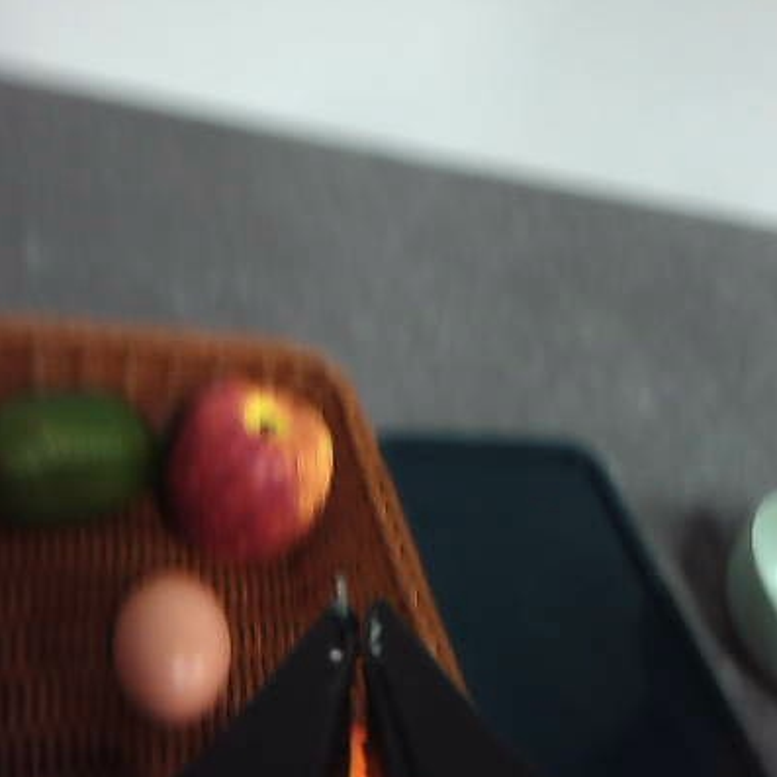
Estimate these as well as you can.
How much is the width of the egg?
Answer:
0.04 meters
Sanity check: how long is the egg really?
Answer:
0.06 meters
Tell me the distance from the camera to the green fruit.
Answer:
0.34 meters
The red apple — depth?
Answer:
0.36 meters
